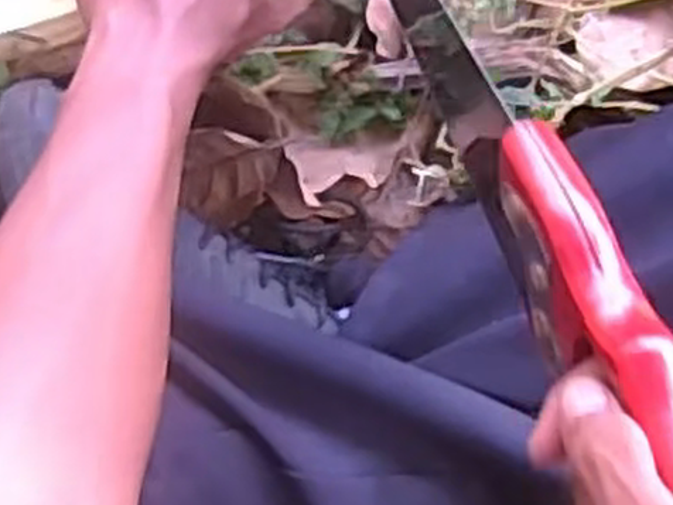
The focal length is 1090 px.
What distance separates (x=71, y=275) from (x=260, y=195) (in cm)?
19.6

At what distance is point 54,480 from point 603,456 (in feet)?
0.49

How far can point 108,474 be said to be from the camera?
33.0 centimetres

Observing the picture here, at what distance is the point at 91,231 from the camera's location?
1.206 ft

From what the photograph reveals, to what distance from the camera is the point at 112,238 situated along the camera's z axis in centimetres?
37.1

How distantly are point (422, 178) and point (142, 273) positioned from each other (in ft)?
0.71

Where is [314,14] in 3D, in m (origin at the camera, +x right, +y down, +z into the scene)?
(-0.012, -0.132, 0.599)

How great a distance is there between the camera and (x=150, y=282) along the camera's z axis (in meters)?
0.38

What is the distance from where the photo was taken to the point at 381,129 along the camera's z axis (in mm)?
574

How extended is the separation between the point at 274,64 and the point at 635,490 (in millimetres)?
341

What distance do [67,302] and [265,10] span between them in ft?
0.70

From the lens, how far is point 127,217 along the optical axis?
1.252 ft

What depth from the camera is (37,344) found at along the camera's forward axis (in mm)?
328

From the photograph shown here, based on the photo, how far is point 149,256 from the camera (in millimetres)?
387

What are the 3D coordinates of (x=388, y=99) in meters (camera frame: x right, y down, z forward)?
(0.027, -0.080, 0.563)

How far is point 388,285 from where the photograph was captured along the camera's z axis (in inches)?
20.35

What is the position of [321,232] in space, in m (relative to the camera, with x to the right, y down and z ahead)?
(-0.008, -0.011, 0.558)
